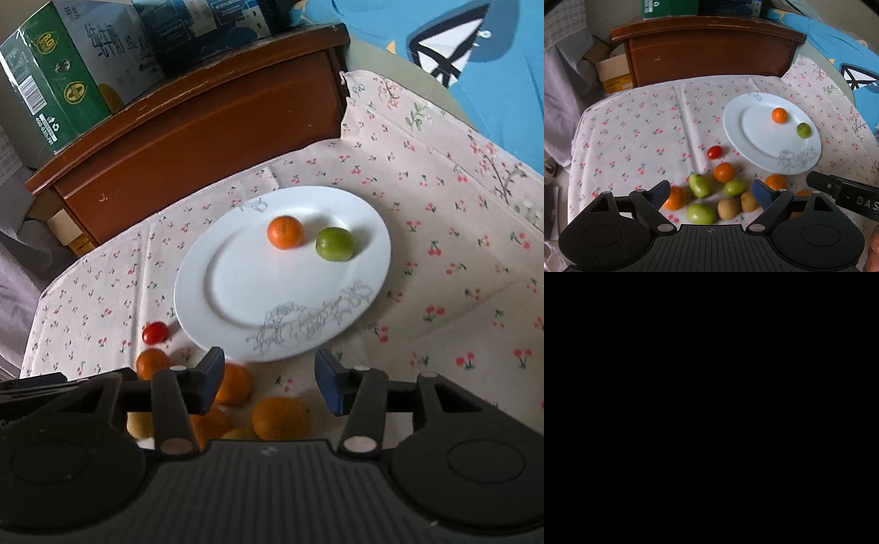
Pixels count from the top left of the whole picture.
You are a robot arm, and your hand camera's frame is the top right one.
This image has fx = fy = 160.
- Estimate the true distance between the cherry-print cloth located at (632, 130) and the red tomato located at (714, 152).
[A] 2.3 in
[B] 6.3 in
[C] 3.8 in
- [B] 6.3 in
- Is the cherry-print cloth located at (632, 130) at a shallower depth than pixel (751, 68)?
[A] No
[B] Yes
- [B] Yes
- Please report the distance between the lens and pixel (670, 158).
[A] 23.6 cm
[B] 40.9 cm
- [A] 23.6 cm
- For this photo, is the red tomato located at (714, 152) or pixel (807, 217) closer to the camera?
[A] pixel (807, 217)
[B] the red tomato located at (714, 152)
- [A] pixel (807, 217)
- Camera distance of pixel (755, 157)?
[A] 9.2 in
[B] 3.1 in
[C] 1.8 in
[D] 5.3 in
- [A] 9.2 in
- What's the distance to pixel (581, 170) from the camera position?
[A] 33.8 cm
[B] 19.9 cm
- [B] 19.9 cm
